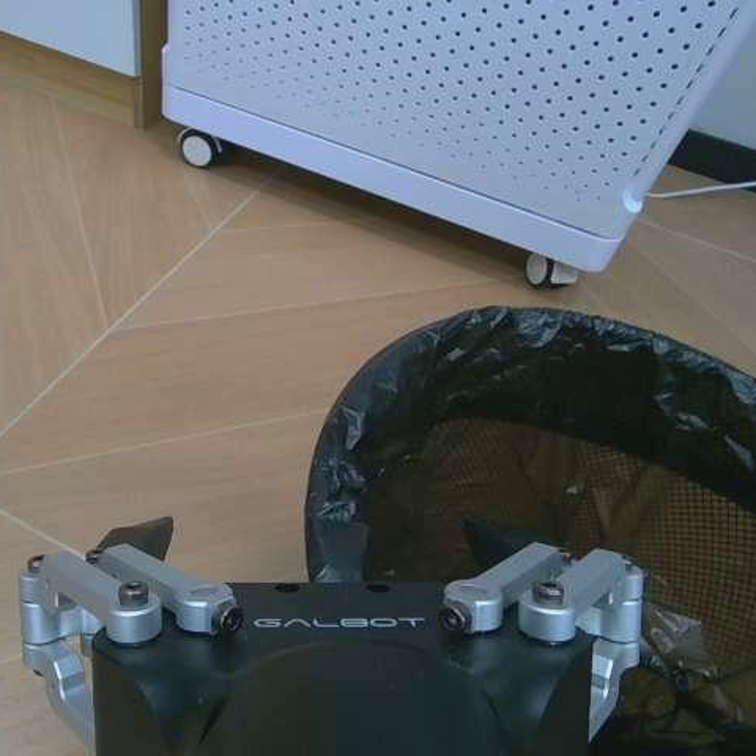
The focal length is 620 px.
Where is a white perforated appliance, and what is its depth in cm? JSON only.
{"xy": [525, 122], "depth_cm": 60.5}
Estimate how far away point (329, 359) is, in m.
0.618
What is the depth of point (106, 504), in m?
0.480
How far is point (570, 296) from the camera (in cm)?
74.8
